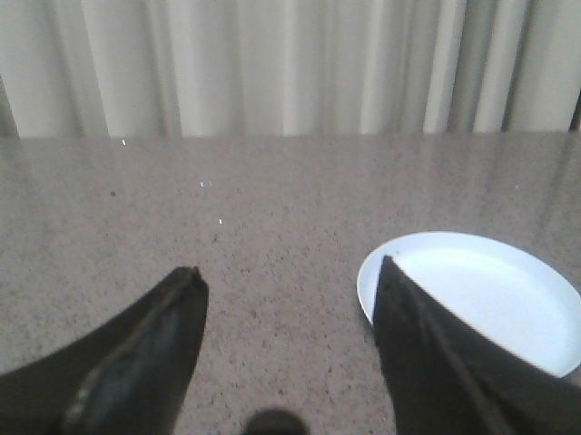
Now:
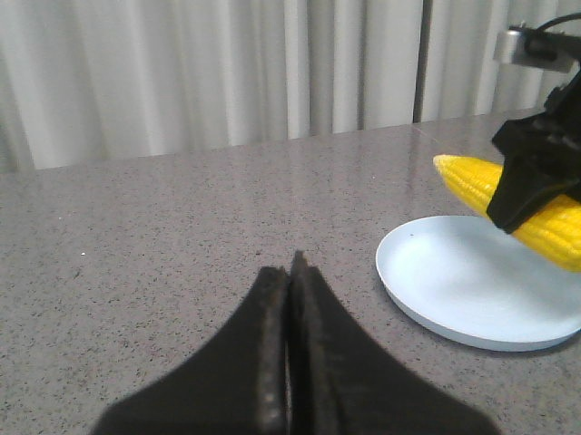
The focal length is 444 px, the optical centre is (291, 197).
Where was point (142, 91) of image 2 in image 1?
[285, 72]
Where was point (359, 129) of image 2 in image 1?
[504, 130]
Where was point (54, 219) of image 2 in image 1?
[196, 185]
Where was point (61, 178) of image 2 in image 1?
[204, 147]
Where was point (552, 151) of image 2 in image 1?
out of view
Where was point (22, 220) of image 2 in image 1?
[170, 181]
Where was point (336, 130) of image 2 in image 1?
[477, 130]
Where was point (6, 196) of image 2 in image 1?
[158, 157]
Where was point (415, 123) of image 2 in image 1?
[571, 131]
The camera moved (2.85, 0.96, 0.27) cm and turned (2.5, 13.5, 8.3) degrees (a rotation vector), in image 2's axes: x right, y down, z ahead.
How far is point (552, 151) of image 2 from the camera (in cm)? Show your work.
Same point in image 1: out of view, so can't triangulate
Depth ≈ 31.4 cm
